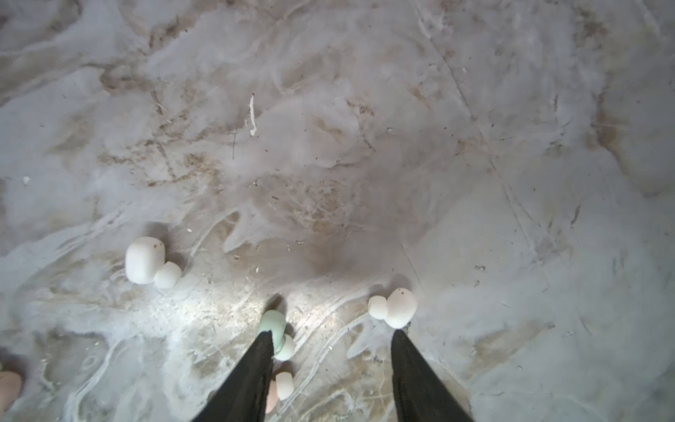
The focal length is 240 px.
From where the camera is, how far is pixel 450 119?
135mm

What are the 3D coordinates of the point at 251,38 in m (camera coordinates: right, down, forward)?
(-0.041, -0.080, 0.119)

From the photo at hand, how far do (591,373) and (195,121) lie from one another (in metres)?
0.298

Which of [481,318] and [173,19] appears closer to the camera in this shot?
[173,19]

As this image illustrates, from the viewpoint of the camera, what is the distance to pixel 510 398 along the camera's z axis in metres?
0.161

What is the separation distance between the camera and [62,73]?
11.0 cm

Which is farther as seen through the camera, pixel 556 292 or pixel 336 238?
pixel 556 292

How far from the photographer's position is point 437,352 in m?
0.150

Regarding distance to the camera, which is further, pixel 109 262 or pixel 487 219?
pixel 487 219

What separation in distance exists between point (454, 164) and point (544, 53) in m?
0.080

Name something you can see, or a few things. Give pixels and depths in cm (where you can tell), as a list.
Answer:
- loose mint earbud [274, 325]
- pink earbud [281, 385]: 13.1 cm

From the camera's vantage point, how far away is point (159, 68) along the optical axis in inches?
4.53

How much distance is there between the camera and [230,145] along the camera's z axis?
123mm

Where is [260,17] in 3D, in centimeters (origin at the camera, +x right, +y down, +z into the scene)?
(-3.6, -9.0, 11.8)

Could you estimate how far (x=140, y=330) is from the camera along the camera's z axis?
12.7cm

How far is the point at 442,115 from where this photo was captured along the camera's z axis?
0.441 ft

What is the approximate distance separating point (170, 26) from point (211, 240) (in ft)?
0.328

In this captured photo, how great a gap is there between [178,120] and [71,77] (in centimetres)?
5.0
